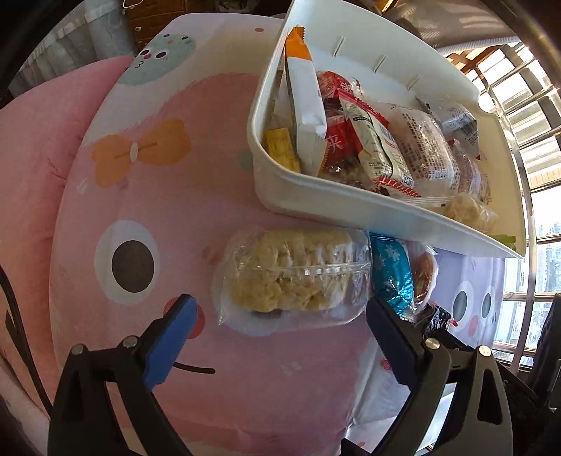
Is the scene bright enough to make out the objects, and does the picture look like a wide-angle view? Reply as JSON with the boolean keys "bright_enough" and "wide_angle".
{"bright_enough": true, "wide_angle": true}

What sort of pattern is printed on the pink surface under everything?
Cartoon faces with big eyes

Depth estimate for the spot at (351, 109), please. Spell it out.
thirteen centimetres

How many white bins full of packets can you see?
There is one white bin full of packets.

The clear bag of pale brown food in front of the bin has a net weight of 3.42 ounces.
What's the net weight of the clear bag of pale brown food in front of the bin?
Its net weight is 3.42 ounces.

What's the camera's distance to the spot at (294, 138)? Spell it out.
thirteen centimetres

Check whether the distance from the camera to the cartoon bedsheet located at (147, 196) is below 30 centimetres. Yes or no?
yes

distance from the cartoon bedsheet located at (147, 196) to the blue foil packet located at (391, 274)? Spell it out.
twenty centimetres

